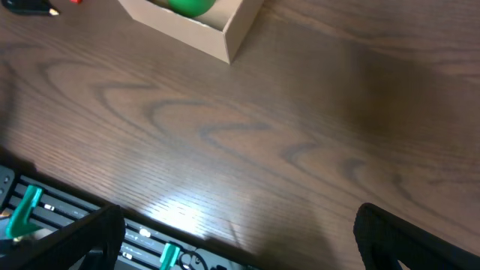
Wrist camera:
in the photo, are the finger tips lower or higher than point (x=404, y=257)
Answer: higher
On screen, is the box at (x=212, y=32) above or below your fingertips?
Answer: above
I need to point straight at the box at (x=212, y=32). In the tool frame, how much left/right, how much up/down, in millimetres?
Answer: left: 35 millimetres and up: 60 millimetres
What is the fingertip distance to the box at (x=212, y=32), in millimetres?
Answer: 278 millimetres
